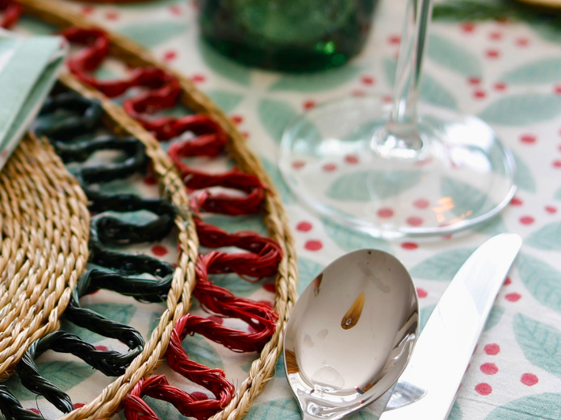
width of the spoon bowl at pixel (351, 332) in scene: 1.4 inches
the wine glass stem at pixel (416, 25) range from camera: 22.2 inches
